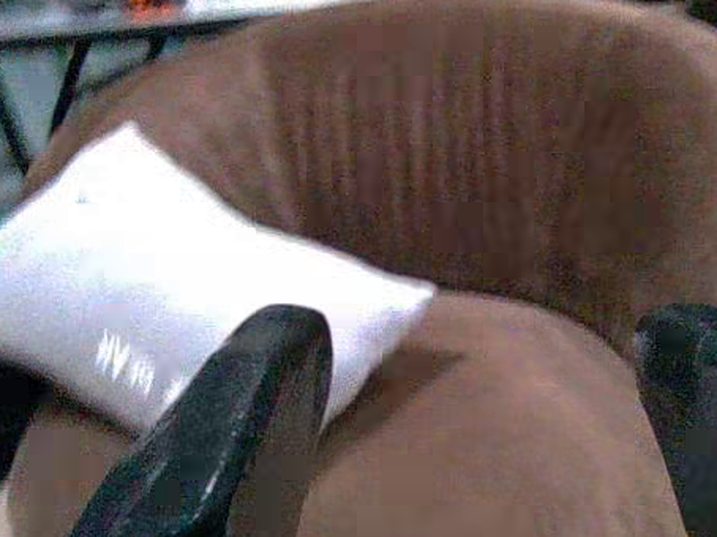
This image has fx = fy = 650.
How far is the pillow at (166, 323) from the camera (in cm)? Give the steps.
Physical size ≈ 21.9 cm
Endpoints: (114, 420), (229, 208)
Size in the image = sqrt((229 - 114)^2 + (420 - 208)^2) = 241 px
Distance from the camera = focal length * physical size / size in the image = 650 * 21.9 / 241 = 59.1 cm
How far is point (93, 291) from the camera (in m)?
0.540
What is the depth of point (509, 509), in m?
0.500
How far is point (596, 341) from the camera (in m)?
0.714
